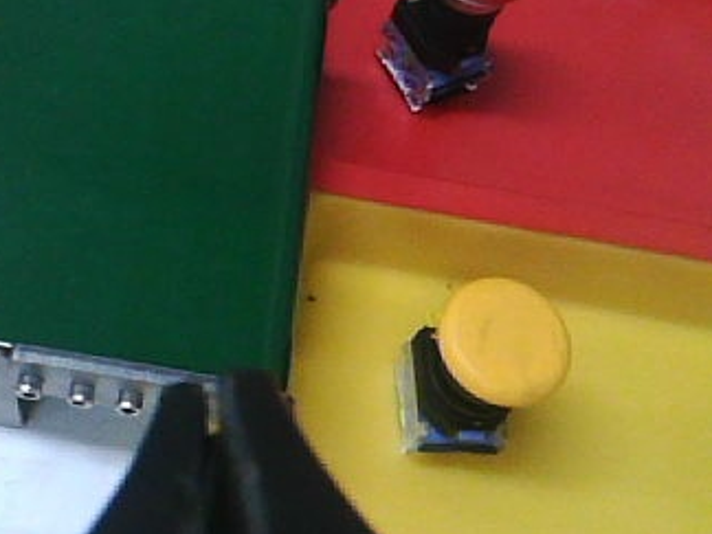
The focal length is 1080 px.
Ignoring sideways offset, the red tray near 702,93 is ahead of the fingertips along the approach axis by 0.331 metres.
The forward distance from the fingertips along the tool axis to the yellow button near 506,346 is 0.174 metres.
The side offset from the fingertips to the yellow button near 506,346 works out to 0.080 metres right.
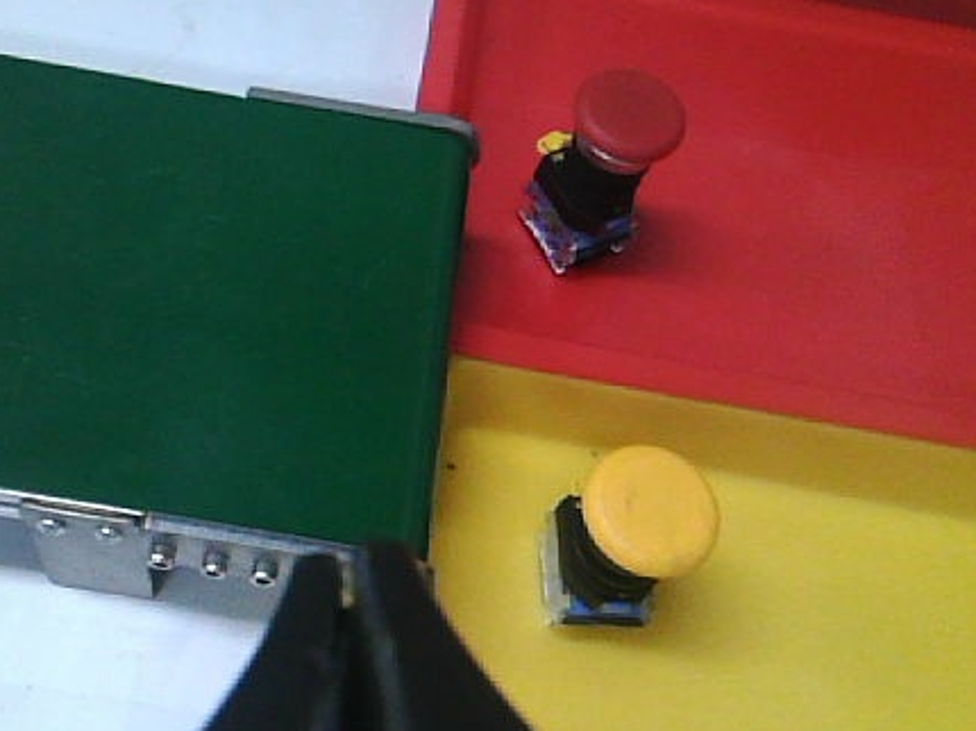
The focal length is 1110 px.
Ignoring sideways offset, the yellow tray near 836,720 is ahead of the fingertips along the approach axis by 0.194 metres.
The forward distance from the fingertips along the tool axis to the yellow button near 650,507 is 0.177 metres.
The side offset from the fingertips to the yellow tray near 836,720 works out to 0.151 metres right.
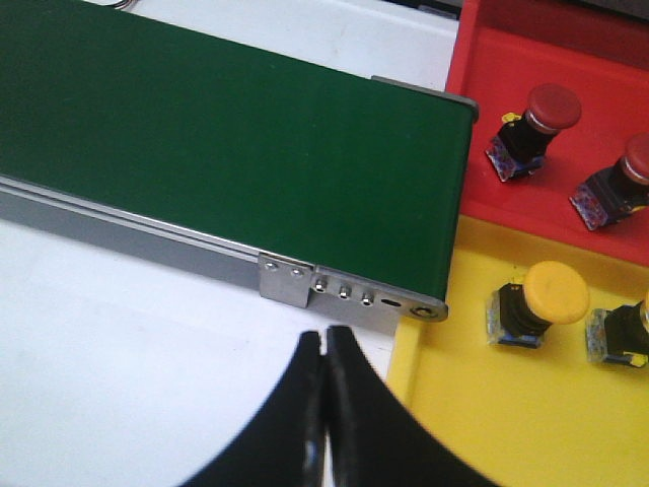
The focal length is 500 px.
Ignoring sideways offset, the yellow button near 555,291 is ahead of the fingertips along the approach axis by 0.158 metres.
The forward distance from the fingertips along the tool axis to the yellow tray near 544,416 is 0.165 metres.
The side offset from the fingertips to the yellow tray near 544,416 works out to 0.139 metres right.
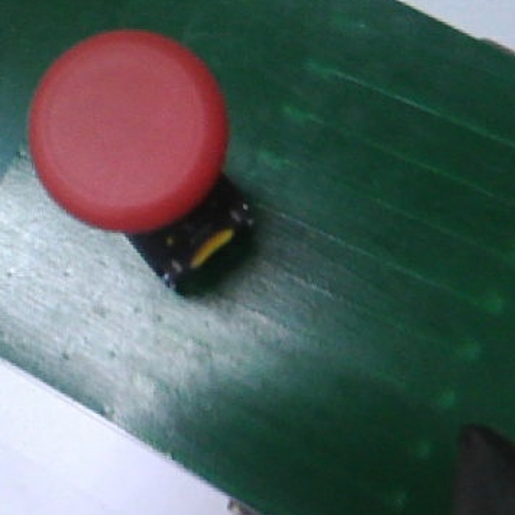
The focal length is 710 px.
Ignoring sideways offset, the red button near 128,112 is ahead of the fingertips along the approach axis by 0.048 metres.
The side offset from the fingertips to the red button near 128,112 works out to 0.021 metres left.
